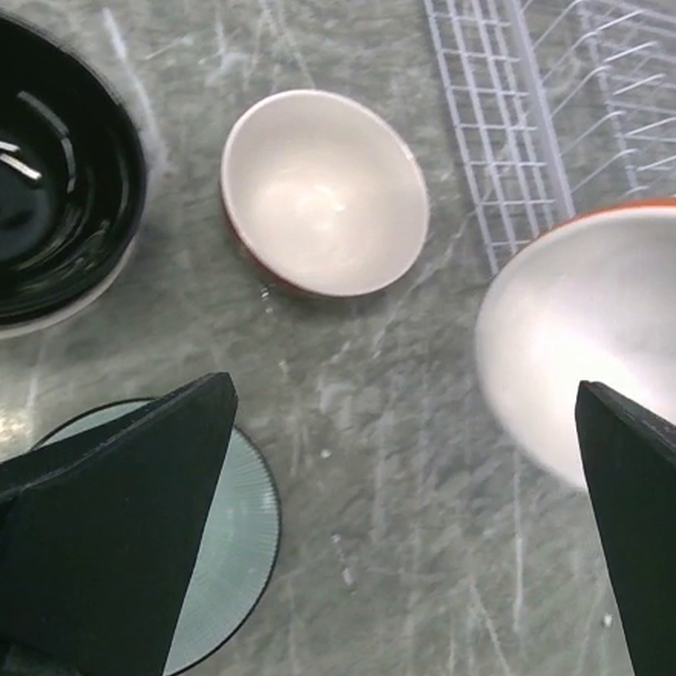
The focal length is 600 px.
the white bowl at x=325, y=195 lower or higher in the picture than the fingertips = Higher.
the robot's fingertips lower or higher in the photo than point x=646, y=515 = Higher.
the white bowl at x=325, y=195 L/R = Left.
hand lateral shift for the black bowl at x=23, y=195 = Left: 16.1 centimetres.
